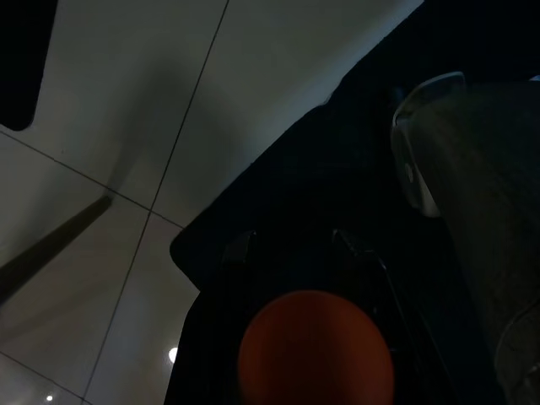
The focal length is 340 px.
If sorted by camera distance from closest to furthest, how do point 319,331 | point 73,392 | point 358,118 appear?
1. point 319,331
2. point 358,118
3. point 73,392

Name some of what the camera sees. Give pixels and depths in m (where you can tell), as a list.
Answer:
- orange ball (317, 358): 0.063 m
- tile floor (127, 101)

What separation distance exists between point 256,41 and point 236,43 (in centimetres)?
3.1

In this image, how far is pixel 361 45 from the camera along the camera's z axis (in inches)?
19.20

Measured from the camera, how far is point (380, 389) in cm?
6.0

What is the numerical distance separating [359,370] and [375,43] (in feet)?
1.683

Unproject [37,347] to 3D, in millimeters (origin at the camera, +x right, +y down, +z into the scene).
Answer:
(-561, 347, 803)

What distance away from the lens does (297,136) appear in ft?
1.754

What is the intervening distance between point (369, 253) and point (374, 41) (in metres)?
0.477

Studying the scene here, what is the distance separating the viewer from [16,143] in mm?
640

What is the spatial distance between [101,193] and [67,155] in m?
0.092

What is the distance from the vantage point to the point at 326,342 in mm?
64

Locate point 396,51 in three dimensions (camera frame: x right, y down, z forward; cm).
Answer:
(17.9, -21.5, 47.9)

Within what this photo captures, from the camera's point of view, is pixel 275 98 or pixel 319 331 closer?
pixel 319 331

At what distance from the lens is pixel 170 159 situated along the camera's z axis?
1.955 feet

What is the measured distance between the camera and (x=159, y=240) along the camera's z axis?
64.3 cm

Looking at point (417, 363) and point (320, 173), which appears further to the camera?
point (320, 173)

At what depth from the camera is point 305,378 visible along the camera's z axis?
0.203ft
